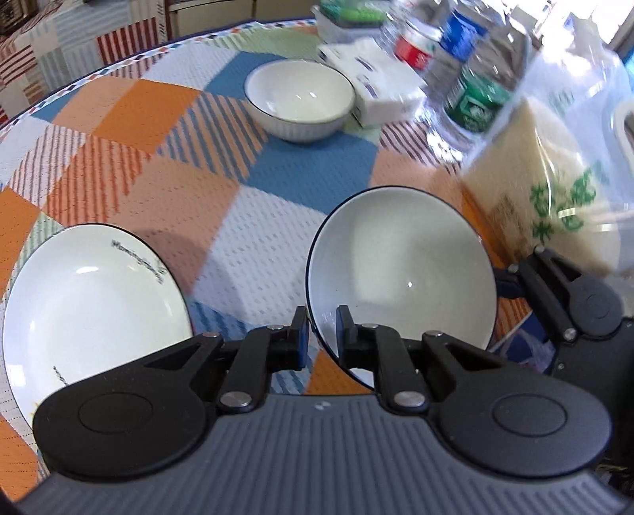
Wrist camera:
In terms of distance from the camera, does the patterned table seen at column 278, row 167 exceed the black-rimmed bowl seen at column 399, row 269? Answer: Yes
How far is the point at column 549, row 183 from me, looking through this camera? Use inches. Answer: 8.2 in
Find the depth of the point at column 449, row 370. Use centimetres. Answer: 7.0 cm
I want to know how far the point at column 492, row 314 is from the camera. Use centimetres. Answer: 15.1 cm
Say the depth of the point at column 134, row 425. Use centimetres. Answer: 4.4 cm
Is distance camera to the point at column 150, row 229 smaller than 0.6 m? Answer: Yes
